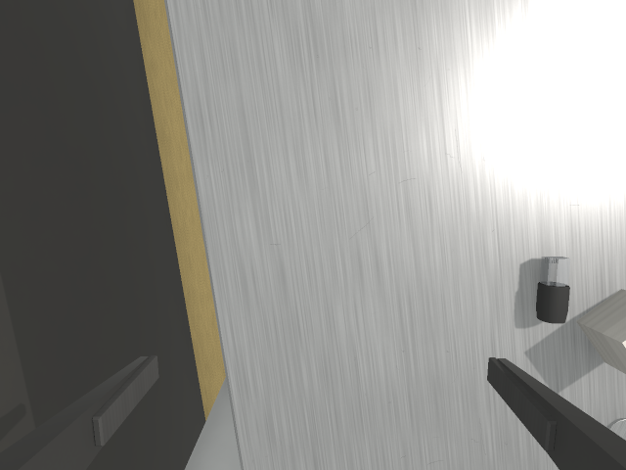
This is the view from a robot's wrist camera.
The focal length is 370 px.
The plug @ (553, 290) sits 7.8 inches from the camera.
The estimated depth of pixel (317, 174) from the camera is 7.9 inches.
In camera coordinates, pixel (338, 242) has a depth of 8.1 inches.
